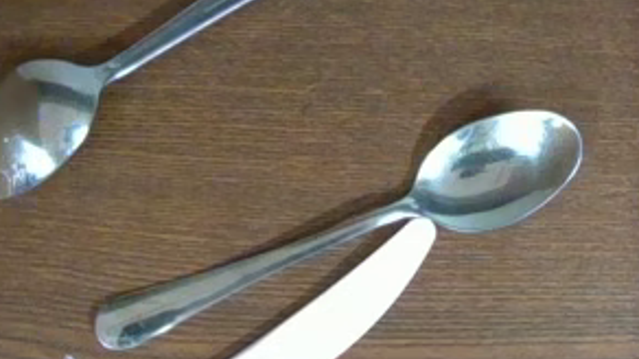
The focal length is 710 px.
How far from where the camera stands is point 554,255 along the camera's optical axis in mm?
274

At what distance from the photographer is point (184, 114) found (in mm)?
284

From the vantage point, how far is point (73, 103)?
0.28 m

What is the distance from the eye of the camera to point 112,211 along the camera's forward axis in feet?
0.92

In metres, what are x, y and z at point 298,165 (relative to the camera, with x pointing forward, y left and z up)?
(0.281, 0.008, 0.005)

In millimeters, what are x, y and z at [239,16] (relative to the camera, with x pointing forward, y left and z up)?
(289, 32, 65)

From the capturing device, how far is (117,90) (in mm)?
286

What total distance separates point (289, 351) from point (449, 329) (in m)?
0.06

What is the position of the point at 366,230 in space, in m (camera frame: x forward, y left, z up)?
(0.274, -0.019, -0.020)

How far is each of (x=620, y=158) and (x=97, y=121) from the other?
0.21 meters

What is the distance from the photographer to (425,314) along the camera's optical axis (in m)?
0.27

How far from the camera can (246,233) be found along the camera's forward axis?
0.910 ft

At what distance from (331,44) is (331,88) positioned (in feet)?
0.06

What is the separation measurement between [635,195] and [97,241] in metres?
0.21

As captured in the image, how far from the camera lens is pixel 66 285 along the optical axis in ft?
0.91

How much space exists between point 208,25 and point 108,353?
5.27 inches

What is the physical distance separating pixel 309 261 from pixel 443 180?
0.06m

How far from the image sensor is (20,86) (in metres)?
0.28
